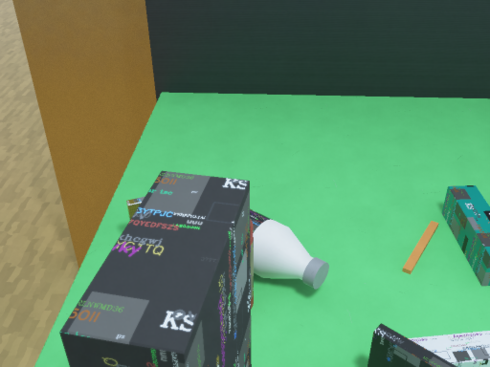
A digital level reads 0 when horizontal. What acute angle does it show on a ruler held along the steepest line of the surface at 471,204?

Approximately 0 deg.

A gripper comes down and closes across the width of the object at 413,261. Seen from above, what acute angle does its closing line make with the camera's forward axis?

Approximately 57 deg.

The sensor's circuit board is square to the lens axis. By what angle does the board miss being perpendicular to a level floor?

Approximately 34 deg.

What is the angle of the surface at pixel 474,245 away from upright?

Approximately 0 deg.

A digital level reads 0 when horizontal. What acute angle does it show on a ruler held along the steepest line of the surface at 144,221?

Approximately 0 deg.

